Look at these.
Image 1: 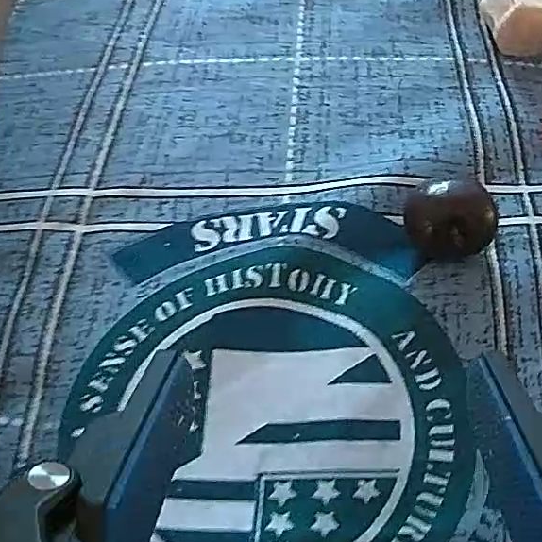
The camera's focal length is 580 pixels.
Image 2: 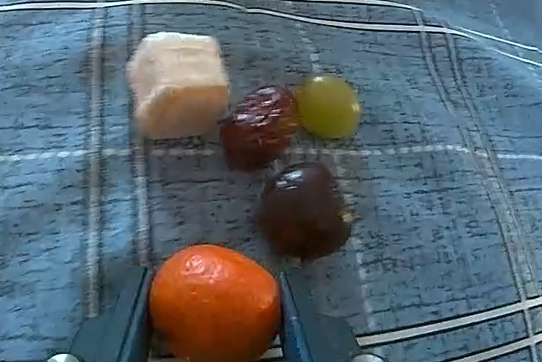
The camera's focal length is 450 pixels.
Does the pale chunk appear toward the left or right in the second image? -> left
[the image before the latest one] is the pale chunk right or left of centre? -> right
